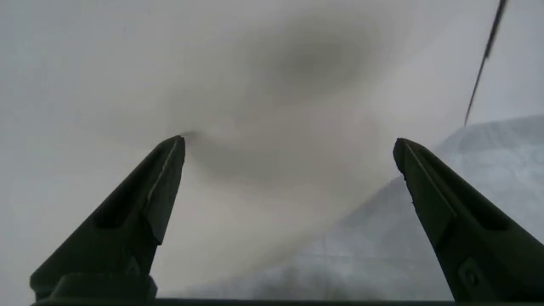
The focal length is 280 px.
Prompt: distance camera point (537, 200)
[mm] Roughly is fine.
Response: about 418mm

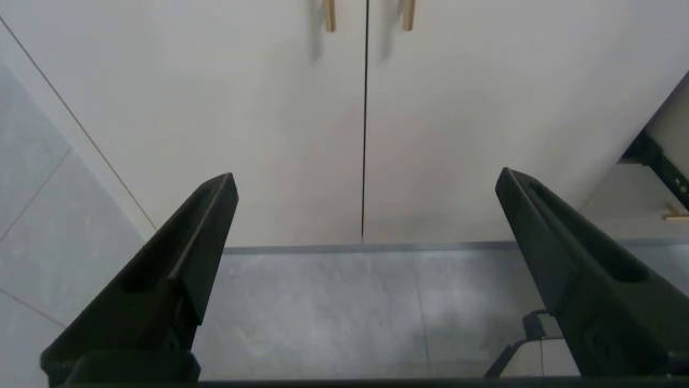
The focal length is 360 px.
Prompt: distance camera point (403, 229)
[mm] Roughly is fine.
Response: about 629mm

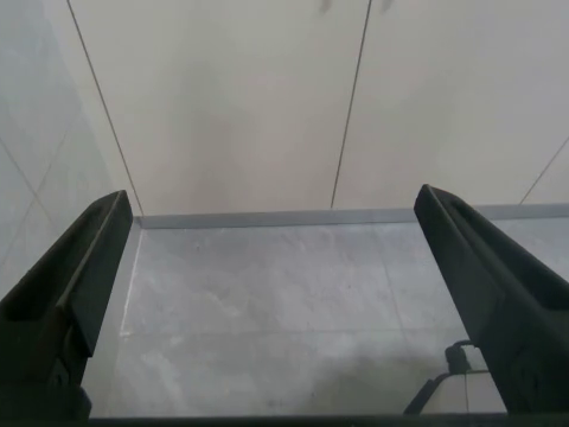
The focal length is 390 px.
Prompt: distance camera point (6, 203)
[mm] Roughly is fine.
Response: about 414mm

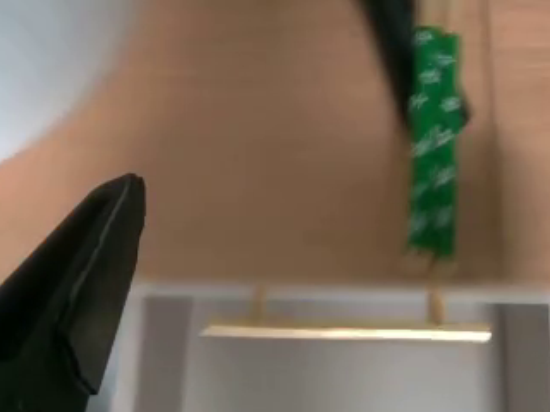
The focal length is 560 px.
Prompt: distance camera point (478, 163)
[mm] Roughly is fine.
Response: about 171mm

